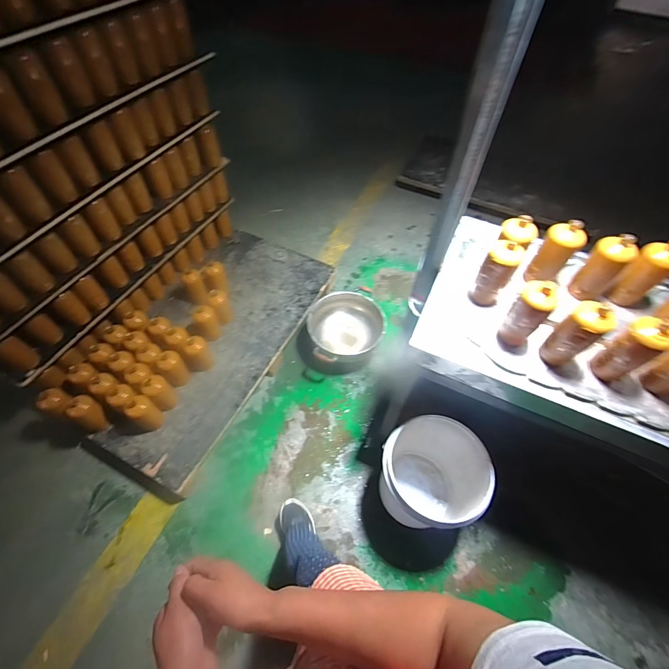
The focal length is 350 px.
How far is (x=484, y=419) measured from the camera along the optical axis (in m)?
1.62

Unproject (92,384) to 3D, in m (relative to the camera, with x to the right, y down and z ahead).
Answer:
(-0.852, 0.178, 1.235)

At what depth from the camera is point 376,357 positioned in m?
1.59

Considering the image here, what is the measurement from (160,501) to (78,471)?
353 mm

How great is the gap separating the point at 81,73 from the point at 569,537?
237.5 cm

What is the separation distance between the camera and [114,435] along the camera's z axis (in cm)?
129.7

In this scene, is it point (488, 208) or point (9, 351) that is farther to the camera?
point (488, 208)

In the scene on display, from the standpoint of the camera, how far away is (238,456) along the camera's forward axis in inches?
53.05

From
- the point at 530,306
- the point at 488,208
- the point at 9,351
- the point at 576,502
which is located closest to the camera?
the point at 530,306

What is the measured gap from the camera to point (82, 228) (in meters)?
1.18

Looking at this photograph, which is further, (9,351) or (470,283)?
(9,351)

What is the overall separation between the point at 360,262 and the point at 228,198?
0.76m

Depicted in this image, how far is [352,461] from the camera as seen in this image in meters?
1.38

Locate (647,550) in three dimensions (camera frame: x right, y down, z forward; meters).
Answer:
(1.087, 0.751, 1.214)

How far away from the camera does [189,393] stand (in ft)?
4.72

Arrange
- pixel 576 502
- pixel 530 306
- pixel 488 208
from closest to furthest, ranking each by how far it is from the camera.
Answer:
pixel 530 306
pixel 576 502
pixel 488 208

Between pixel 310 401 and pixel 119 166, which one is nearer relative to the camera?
pixel 119 166

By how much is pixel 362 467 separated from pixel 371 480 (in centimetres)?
5.7

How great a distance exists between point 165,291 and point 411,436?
1280mm

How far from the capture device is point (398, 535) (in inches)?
48.31

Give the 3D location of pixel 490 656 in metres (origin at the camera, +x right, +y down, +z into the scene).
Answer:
(0.114, 0.235, 0.255)

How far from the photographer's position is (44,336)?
47.62 inches

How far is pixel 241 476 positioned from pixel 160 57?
57.75 inches
